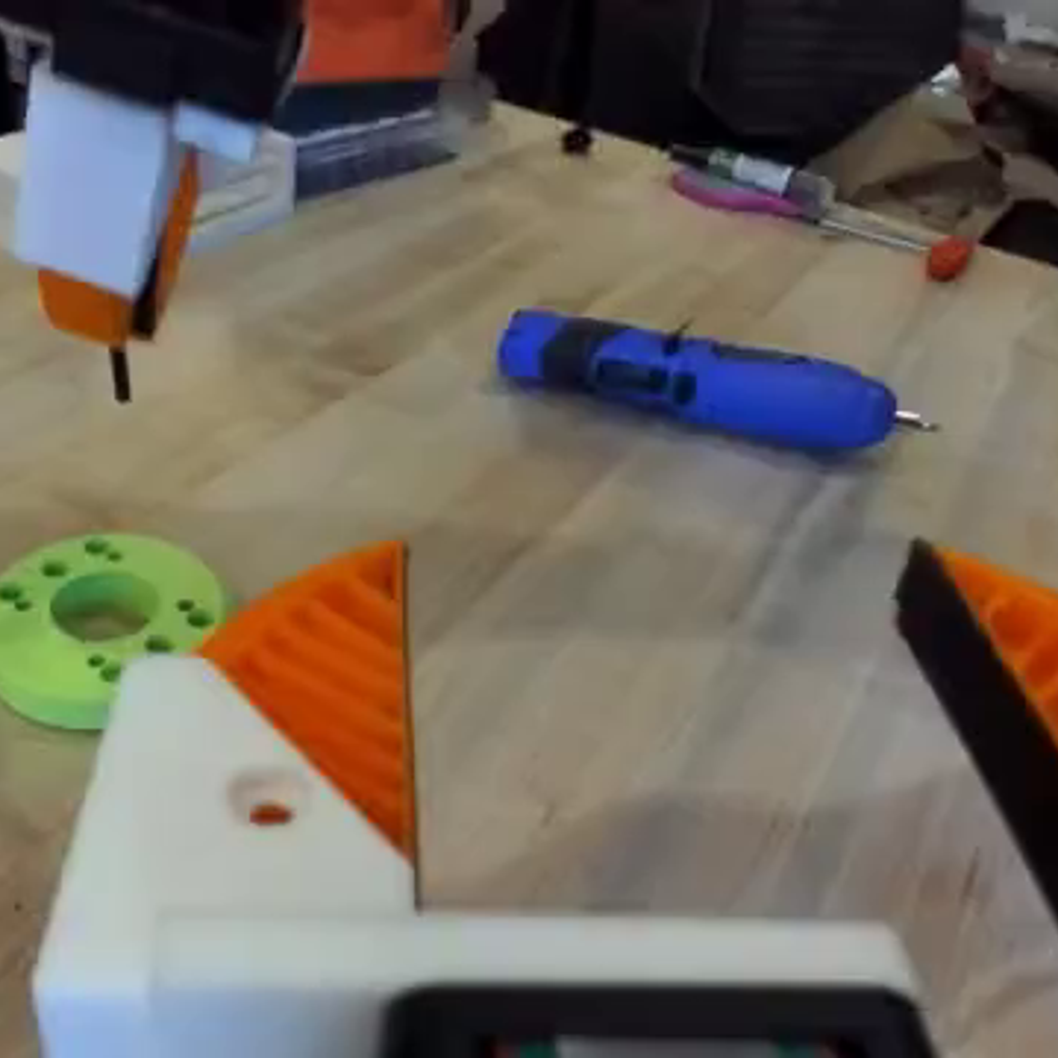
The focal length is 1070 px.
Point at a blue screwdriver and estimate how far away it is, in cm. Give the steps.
Pixel: (762, 395)
Edge pixels: (500, 342), (929, 428)
Apparent size = sqrt((929 - 500)^2 + (428 - 342)^2) = 438 px
Physical size ≈ 23.2 cm
Distance from the camera = focal length * physical size / apparent size = 1070 * 23.2 / 438 = 56.7 cm
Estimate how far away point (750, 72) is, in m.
1.399
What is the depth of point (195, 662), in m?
0.160
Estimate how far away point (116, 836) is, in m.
0.128
